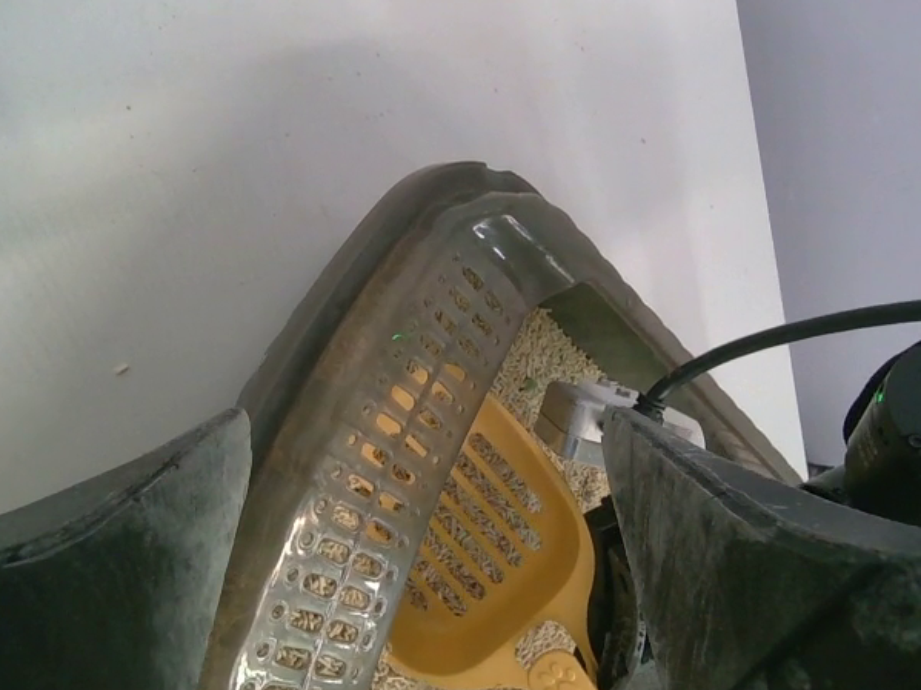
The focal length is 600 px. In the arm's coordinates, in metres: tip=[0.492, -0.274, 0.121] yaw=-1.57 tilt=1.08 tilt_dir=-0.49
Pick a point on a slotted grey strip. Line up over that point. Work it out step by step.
Slotted grey strip: pixel (375, 486)
Going straight down, the gripper lands at: (348, 413)
Offset right in the image ≈ 0.010 m
Offset up in the image ≈ -0.023 m
Image right, in the arm's axes = (cos(yaw), sin(yaw)) = (cos(-1.57), sin(-1.57)) = (0.001, -1.000)
Image up, in the arm's axes = (-sin(yaw), cos(yaw)) = (1.000, 0.001)
Move = offset right × image right + offset up × image up = 0.010 × (0.001, -1.000) + (-0.023) × (1.000, 0.001) = (-0.023, -0.010) m
Goal = tip + move = (0.492, -0.274) + (-0.023, -0.010) = (0.469, -0.284) m
Length of the move = √((-0.023)² + (-0.010)²) = 0.025 m
Lined up to begin with (within 0.02 m)? 0.025 ≥ 0.02, so no
